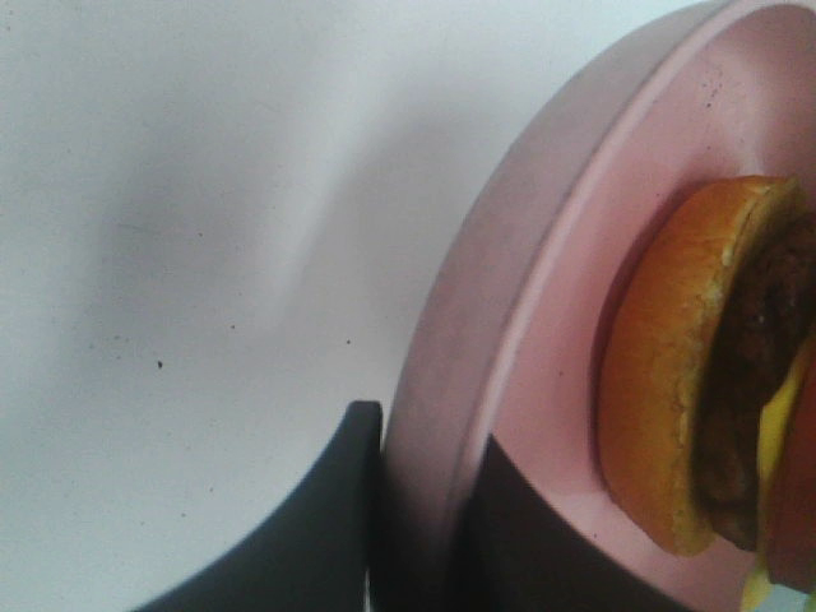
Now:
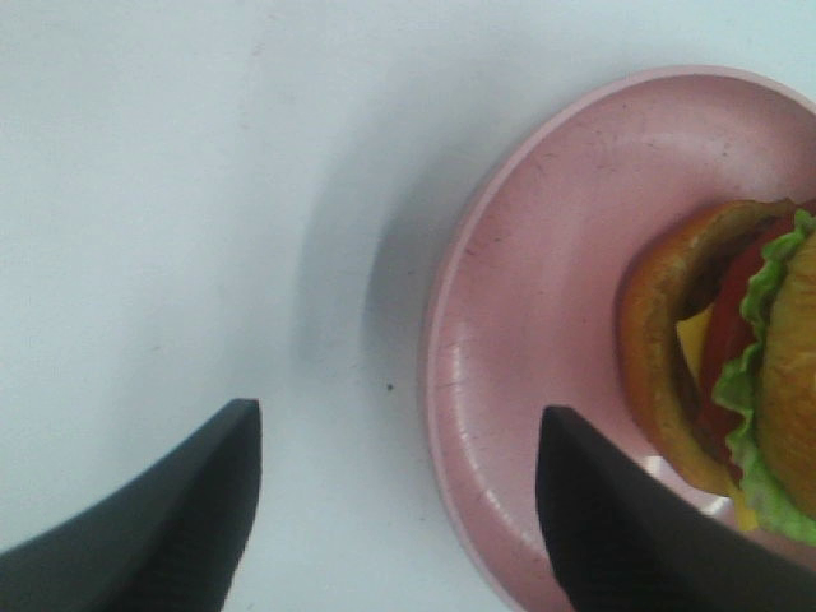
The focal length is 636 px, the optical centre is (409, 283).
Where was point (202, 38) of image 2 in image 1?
out of view
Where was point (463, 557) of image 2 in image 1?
hidden
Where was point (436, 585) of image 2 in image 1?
hidden
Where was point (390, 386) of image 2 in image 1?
[155, 368]
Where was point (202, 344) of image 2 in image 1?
out of view
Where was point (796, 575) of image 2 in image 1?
on the gripper
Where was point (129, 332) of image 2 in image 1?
out of view
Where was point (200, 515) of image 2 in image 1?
on the gripper
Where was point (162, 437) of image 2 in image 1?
out of view
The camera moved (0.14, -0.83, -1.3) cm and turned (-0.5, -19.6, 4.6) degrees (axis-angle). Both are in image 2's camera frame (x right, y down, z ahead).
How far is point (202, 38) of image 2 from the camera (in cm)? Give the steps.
In image 1: out of view, so can't triangulate
Depth by eye ≈ 18.1 cm
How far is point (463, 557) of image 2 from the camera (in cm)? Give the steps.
In image 1: hidden, so can't triangulate
Depth by eye ≈ 22.2 cm
